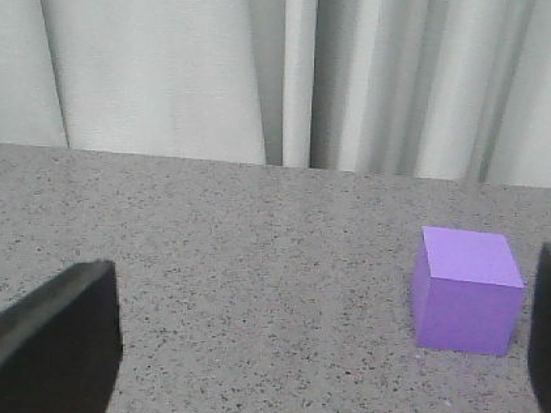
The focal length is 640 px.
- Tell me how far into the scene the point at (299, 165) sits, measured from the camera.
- Measured from the camera, the point at (299, 165) is 66.5 centimetres away.
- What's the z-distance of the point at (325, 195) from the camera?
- The estimated depth of the point at (325, 195) from the camera is 61.2 centimetres.
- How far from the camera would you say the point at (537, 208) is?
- As far as I can tell, the point at (537, 208) is 61.4 centimetres from the camera.
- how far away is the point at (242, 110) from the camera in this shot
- Seen from the camera, the point at (242, 110) lies at a depth of 63.1 centimetres.
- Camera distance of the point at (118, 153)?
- As far as I can tell, the point at (118, 153) is 65.6 centimetres from the camera.
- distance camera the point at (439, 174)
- The point at (439, 174) appears at a camera distance of 65.6 centimetres.
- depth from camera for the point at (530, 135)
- The point at (530, 135) has a depth from the camera of 64.3 centimetres.
